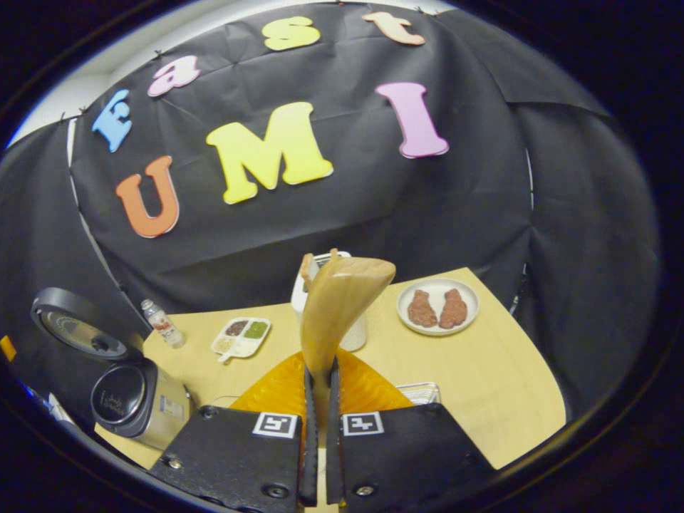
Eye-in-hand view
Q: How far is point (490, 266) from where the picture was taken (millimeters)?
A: 798mm.
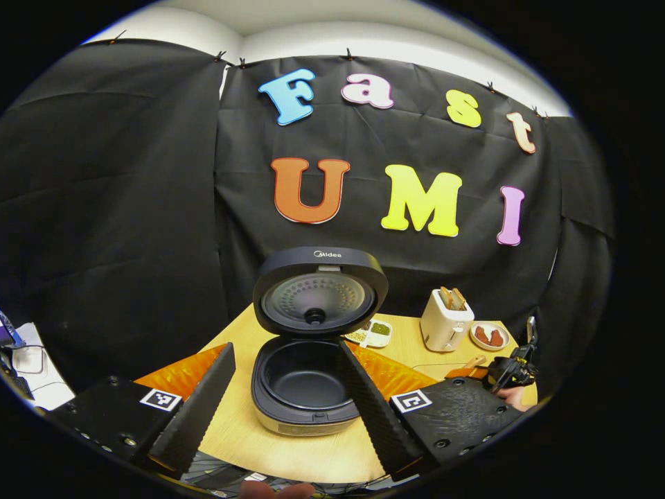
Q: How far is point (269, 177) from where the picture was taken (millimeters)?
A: 836mm.
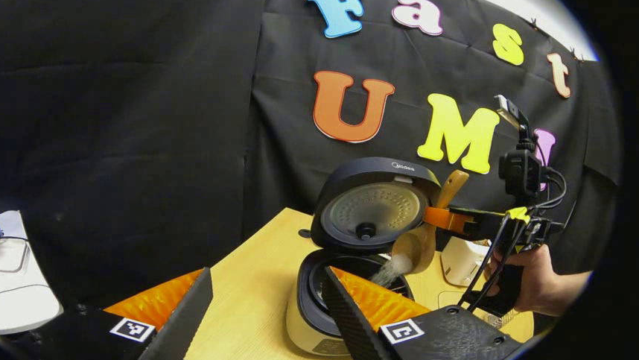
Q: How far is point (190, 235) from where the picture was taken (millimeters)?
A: 871mm.
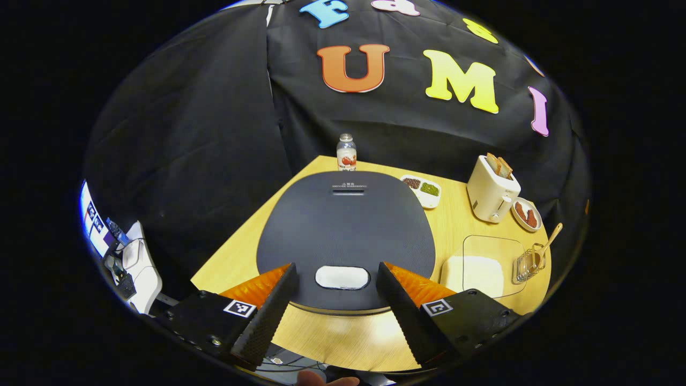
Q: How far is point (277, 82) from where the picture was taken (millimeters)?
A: 606mm.
